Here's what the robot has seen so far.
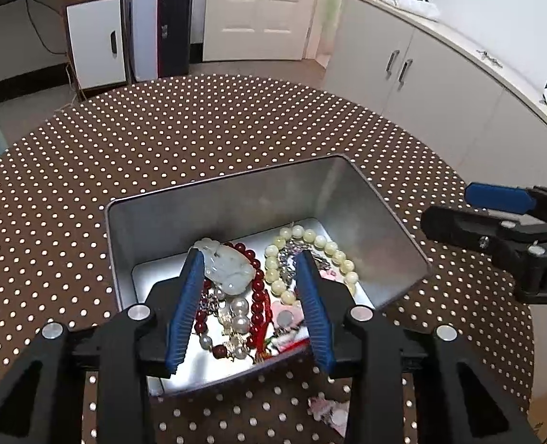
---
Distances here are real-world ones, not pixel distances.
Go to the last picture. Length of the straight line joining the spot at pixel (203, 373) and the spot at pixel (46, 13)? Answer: Estimated: 2135 mm.
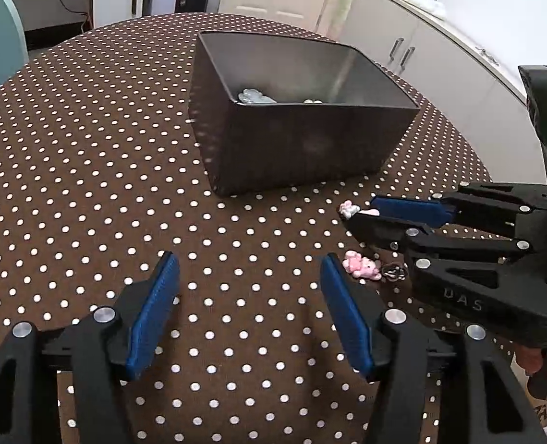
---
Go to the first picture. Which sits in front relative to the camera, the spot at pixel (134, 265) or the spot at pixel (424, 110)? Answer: That would be the spot at pixel (134, 265).
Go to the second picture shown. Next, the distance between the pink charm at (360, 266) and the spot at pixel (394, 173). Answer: I'd say 111 mm.
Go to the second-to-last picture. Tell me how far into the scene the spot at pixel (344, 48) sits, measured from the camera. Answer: Close to 1071 mm.
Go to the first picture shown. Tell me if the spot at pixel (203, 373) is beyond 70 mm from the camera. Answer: Yes.
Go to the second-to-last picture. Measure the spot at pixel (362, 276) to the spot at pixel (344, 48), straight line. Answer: They're about 1190 mm apart.
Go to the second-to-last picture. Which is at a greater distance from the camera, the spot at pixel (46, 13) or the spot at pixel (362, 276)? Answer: That would be the spot at pixel (46, 13).
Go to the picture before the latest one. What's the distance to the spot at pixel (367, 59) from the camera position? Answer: Roughly 991 mm.
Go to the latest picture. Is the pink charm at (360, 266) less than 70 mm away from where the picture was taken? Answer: No.
